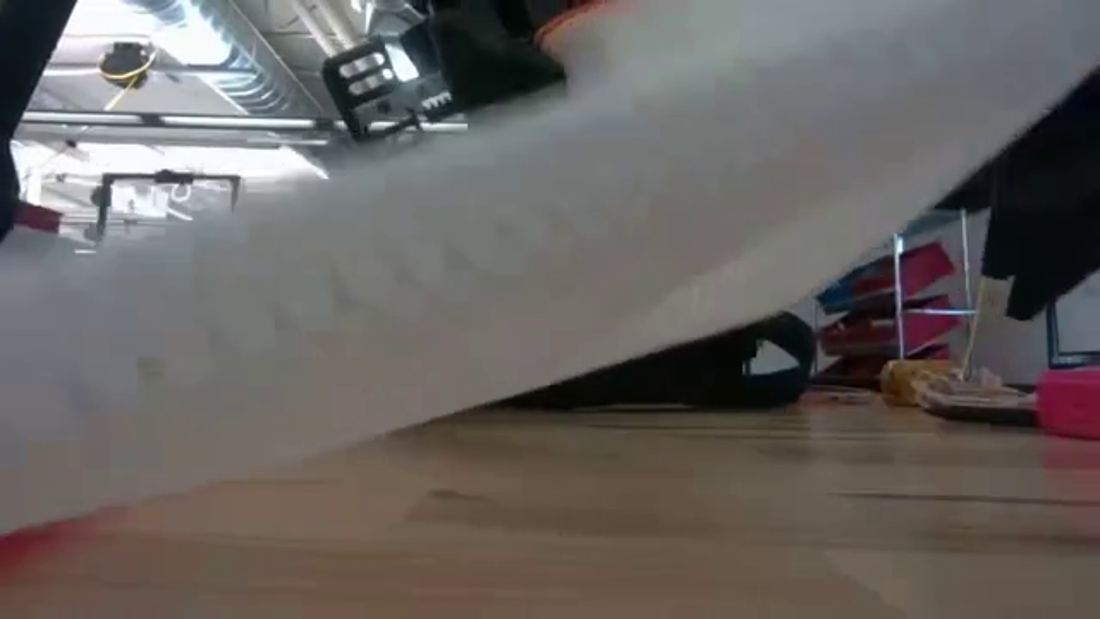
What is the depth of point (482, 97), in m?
0.271
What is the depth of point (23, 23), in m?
0.377
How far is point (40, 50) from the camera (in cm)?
39.3
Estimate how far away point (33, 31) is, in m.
0.385
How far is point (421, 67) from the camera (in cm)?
38.2
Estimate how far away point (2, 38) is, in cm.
36.9
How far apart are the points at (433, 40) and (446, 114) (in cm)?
4.2
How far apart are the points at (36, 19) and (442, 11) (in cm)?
33.8
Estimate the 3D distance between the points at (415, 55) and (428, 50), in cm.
1.0
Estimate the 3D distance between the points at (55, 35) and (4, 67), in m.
0.042
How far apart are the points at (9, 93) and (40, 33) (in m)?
0.047
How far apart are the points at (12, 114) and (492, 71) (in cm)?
37.0
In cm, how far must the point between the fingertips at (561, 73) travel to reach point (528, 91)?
2.5
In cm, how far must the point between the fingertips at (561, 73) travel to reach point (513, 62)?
2.8
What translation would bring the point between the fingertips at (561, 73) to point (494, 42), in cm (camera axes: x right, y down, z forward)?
-2.8, -2.4, 2.6
